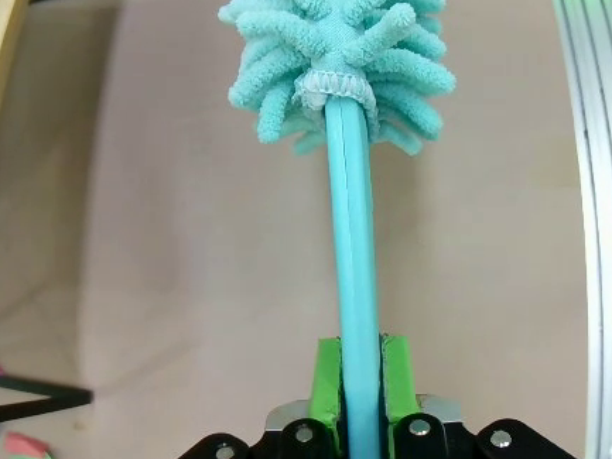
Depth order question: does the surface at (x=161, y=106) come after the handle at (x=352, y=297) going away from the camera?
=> yep
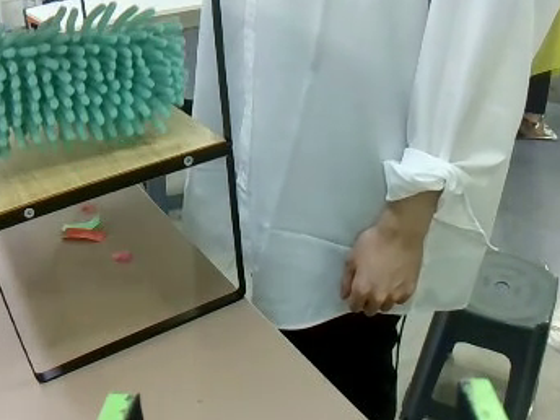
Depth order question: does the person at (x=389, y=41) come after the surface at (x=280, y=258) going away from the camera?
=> nope
